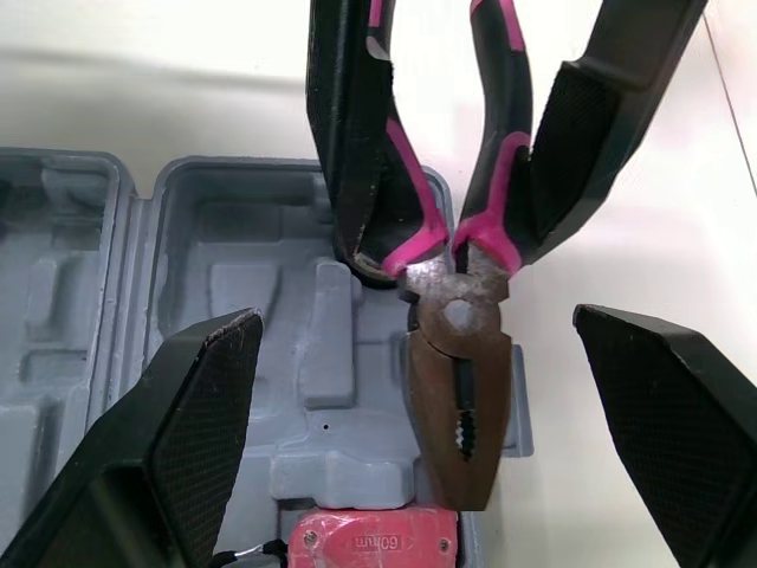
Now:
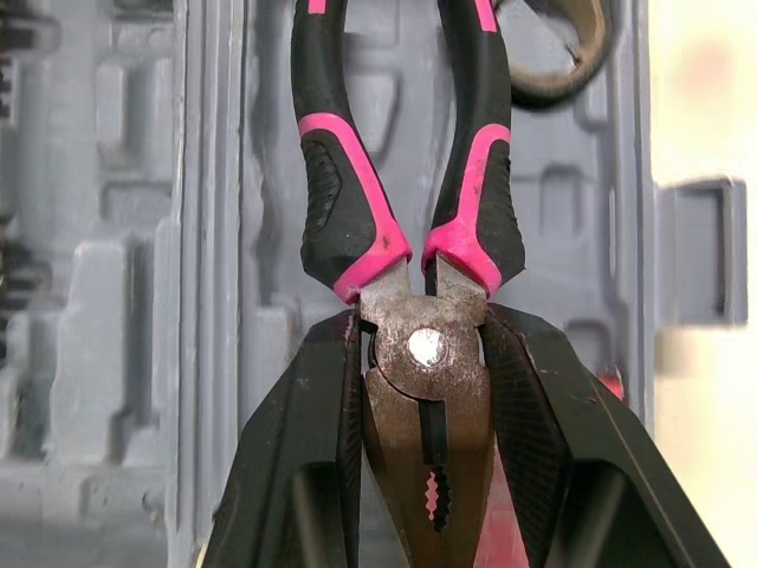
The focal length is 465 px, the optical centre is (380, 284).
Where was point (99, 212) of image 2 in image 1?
[20, 376]
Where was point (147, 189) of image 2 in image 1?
[65, 356]
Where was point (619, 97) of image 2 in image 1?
hidden
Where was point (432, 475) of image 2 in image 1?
moved
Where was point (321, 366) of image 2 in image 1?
on the gripper
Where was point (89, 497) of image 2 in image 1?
out of view
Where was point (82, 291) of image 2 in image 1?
out of view
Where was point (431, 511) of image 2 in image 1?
moved
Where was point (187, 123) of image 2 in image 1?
[105, 307]
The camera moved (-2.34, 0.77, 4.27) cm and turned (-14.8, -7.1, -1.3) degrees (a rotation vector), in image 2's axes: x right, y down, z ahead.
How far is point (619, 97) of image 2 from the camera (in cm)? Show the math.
Same point in image 1: hidden, so can't triangulate
Depth ≈ 14.0 cm
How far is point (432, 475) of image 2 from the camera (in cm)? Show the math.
Same point in image 1: it moved, so can't triangulate
Depth ≈ 8.4 cm
